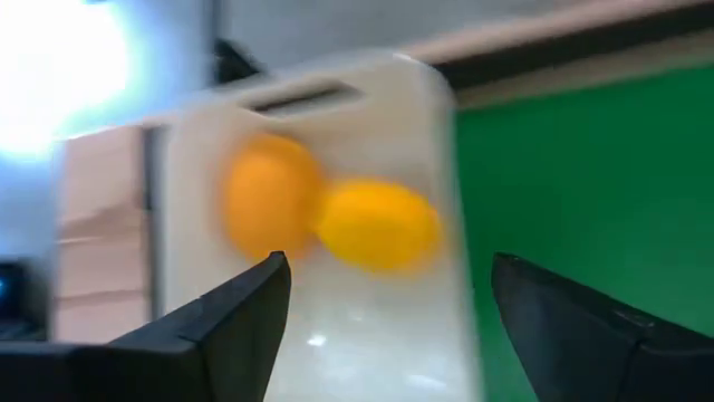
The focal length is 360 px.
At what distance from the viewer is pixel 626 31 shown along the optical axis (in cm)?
19.5

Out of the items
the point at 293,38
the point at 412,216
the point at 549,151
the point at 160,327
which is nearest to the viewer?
the point at 160,327

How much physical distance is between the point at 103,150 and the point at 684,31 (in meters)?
0.391

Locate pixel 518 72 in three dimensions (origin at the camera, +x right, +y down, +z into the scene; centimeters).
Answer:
(9.4, -7.9, 21.3)

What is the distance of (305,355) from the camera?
22.7 cm

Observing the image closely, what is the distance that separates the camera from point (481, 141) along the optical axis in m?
0.214

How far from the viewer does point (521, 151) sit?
8.15 inches

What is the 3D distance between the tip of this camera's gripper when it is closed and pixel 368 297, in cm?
11.7

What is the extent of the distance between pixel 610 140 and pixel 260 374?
0.209m

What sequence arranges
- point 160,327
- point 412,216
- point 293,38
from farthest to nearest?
point 293,38, point 412,216, point 160,327

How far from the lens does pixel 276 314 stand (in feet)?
0.303

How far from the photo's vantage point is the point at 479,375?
198 millimetres

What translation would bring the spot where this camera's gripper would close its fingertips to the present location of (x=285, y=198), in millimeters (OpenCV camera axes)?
(-50, -22, 84)

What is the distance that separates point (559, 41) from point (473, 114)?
60 millimetres

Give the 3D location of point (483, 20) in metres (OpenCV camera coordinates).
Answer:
(0.075, -0.112, 0.219)

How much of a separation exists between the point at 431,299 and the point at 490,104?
121mm

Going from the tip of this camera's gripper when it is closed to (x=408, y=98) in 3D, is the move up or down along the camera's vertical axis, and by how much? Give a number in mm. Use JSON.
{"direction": "up", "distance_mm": 83}

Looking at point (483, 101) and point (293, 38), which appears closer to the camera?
point (483, 101)

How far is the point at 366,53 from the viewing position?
23.9cm

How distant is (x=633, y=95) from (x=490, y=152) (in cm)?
8.0

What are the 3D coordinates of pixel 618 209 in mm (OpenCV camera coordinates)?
(137, 3, 190)

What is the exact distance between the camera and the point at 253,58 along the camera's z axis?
0.266 metres

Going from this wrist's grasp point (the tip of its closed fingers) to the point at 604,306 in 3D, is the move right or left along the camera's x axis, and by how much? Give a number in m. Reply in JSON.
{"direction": "right", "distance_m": 0.038}

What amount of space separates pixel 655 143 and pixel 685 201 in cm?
3.3

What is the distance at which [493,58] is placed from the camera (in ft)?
0.693

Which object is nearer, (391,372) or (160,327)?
(160,327)

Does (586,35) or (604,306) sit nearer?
(604,306)
